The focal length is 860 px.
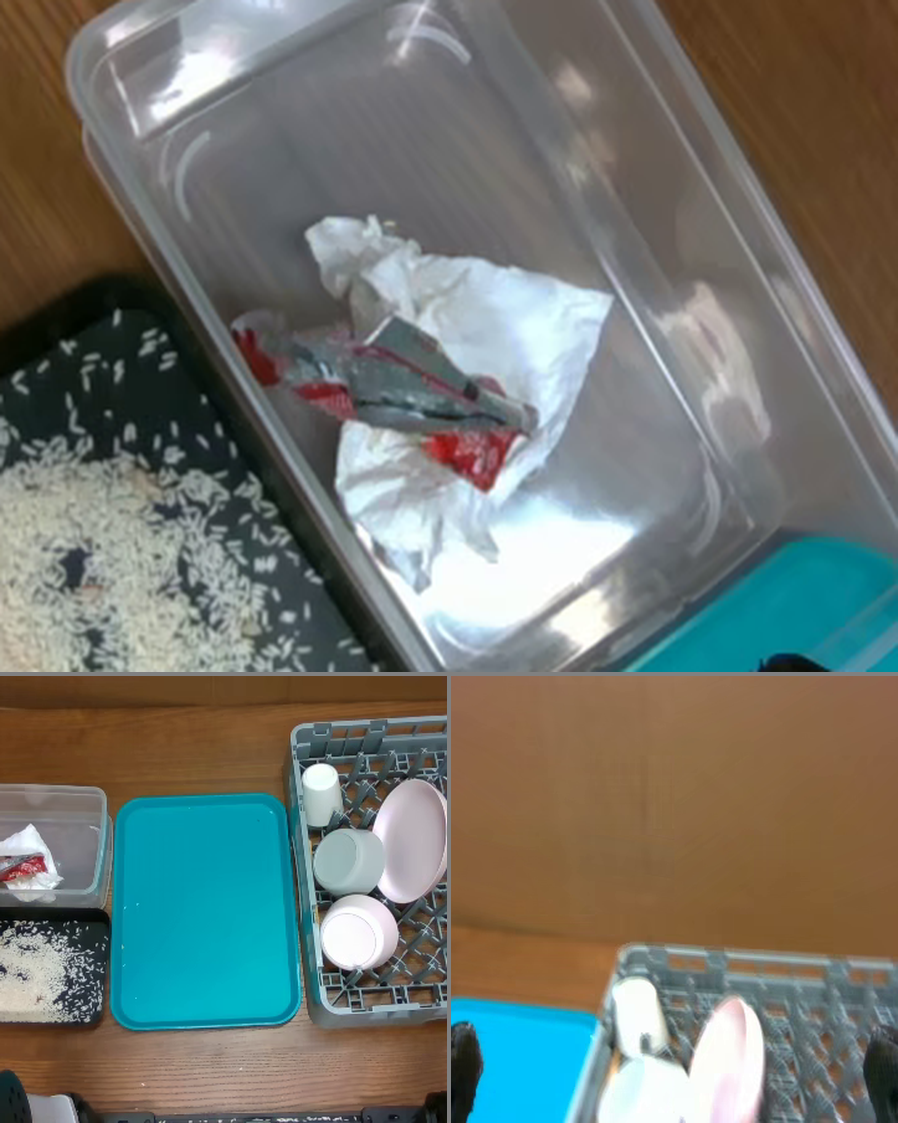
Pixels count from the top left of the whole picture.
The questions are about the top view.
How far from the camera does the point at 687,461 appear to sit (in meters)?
0.414

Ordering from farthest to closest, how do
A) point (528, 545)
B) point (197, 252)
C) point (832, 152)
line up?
1. point (832, 152)
2. point (528, 545)
3. point (197, 252)

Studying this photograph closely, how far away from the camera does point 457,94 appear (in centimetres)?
40.1

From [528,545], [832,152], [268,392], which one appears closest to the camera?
[268,392]

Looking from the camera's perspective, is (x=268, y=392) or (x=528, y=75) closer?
(x=268, y=392)

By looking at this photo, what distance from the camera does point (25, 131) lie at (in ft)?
1.152

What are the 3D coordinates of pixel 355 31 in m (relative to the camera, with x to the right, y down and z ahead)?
(-0.042, -0.135, 0.385)

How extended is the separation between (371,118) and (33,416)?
0.197m

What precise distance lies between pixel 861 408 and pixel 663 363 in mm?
106

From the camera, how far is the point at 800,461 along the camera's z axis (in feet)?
1.231

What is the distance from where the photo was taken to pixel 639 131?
1.165 ft

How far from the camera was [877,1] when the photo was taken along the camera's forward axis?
1.533 ft

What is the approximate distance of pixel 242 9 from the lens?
305mm

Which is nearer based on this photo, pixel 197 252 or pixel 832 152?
pixel 197 252

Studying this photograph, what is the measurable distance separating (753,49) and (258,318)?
293mm

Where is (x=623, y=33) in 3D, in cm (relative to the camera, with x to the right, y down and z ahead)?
(6.2, -10.9, 32.8)

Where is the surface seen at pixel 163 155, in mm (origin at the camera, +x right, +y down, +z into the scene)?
(-123, -78, 361)

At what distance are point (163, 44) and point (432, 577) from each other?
0.243m

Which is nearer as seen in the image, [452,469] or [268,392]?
[268,392]

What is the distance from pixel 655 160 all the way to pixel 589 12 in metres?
0.062

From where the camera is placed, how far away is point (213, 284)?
365 millimetres

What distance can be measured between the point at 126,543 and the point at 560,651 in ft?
0.653

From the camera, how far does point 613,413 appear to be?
0.407 metres
